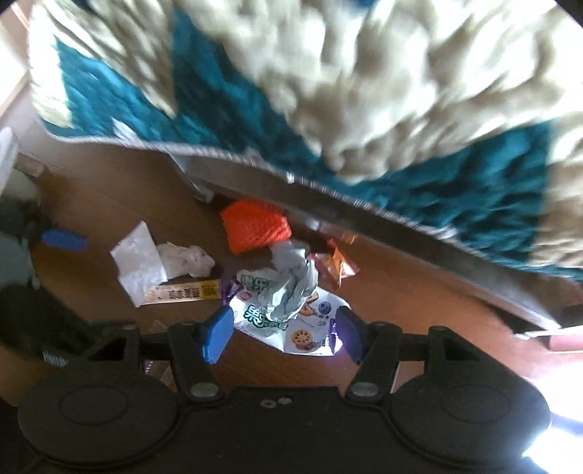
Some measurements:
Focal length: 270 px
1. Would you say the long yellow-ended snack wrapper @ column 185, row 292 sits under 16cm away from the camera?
No.
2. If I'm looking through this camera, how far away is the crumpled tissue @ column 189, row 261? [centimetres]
About 35.3cm.
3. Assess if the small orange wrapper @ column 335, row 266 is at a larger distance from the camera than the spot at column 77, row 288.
No.
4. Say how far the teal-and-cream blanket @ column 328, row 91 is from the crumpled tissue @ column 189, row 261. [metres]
About 0.313m.
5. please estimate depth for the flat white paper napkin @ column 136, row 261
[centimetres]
About 38.4cm.
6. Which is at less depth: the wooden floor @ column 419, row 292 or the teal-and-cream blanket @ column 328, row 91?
The teal-and-cream blanket.
